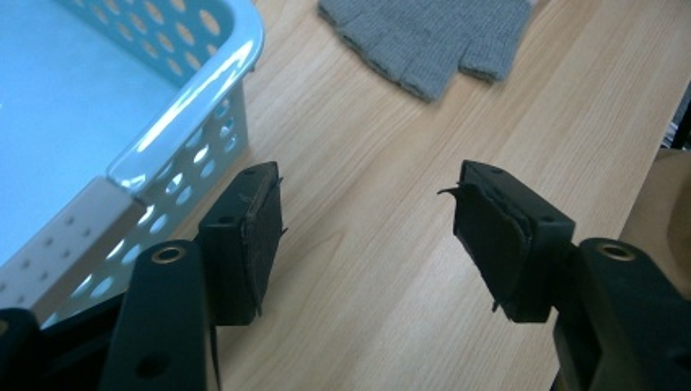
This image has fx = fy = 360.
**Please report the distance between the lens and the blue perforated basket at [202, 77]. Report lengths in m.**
That's 0.097 m.

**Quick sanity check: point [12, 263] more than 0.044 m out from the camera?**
Yes

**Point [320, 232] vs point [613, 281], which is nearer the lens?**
Point [613, 281] is closer to the camera.

